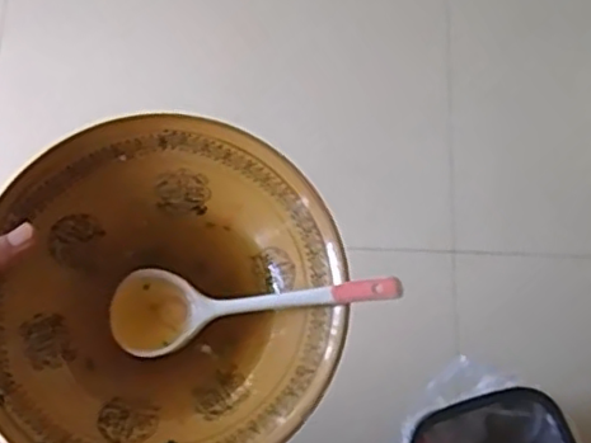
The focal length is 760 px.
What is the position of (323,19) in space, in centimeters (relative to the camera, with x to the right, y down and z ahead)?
(5.2, -37.8, 141.1)

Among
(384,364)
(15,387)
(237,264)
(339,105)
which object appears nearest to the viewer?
(15,387)

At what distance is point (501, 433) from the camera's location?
3.620ft

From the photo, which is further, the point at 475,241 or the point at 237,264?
the point at 475,241

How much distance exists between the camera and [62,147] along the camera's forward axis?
1.434 feet

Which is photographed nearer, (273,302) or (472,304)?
(273,302)

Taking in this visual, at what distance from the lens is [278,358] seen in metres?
0.44

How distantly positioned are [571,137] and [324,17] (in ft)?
1.66

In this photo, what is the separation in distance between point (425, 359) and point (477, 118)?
441 millimetres

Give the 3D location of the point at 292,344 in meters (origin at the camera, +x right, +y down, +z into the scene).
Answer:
(-0.001, 0.070, 0.440)

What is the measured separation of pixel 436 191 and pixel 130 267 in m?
0.92

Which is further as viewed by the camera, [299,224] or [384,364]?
[384,364]

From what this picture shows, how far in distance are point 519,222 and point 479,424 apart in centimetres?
38.7

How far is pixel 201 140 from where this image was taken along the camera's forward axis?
448mm

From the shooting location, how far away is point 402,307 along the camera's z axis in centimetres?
123.4

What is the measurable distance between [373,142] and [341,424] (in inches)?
19.20

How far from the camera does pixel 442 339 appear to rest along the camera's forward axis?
3.999ft

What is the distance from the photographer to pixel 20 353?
1.419ft

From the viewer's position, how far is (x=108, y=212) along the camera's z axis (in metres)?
0.46

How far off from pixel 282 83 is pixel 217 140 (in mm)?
970

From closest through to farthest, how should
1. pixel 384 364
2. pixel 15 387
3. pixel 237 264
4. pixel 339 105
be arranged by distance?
pixel 15 387 → pixel 237 264 → pixel 384 364 → pixel 339 105

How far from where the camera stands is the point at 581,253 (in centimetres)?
124.6

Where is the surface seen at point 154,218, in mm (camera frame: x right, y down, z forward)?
(-84, -2, 469)
